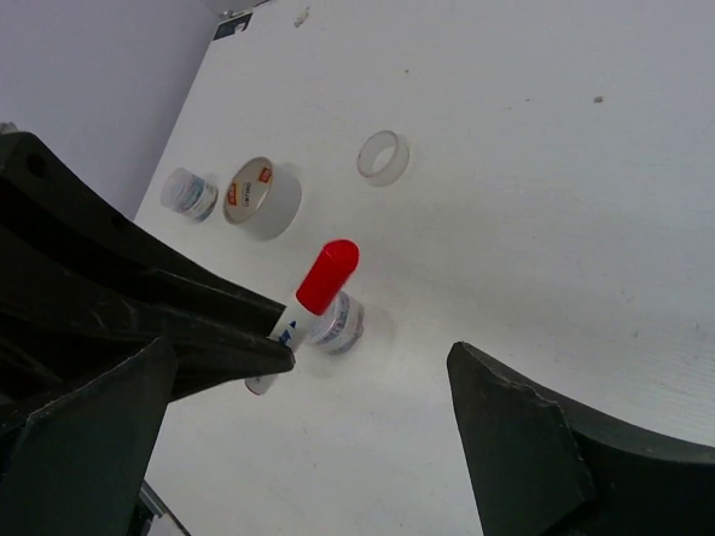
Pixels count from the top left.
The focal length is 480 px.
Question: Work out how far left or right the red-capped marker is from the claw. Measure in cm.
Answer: 0.7 centimetres right

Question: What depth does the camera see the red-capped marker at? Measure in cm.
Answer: about 15.5 centimetres

